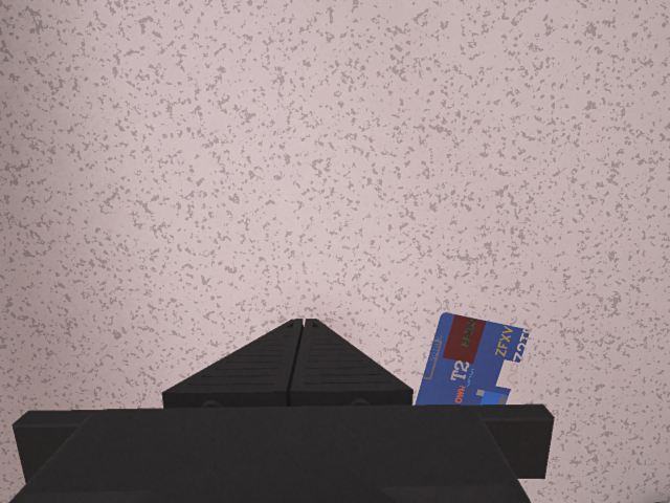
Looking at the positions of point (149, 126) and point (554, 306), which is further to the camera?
point (554, 306)

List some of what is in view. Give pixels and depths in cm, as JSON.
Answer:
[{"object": "card", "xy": [471, 362], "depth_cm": 23.0}]

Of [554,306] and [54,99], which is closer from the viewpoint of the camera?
[54,99]

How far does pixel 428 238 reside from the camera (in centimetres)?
21.6

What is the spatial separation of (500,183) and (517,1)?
3.53 inches

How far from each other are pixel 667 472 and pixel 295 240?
0.914ft

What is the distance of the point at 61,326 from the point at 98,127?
0.116 m

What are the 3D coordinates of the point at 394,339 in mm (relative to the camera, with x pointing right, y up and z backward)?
(35, -52, -228)

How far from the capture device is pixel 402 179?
0.209 meters

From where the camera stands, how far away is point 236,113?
20.2 cm

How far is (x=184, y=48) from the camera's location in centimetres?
19.6

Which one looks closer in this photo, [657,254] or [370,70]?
[370,70]

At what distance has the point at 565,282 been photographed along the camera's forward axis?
0.727 feet

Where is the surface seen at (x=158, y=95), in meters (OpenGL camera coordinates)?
(-0.091, 0.081, -0.200)

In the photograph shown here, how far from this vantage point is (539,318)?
0.226m

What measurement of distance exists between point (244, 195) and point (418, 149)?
0.318ft

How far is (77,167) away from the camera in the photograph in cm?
20.7

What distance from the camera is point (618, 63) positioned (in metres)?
0.199
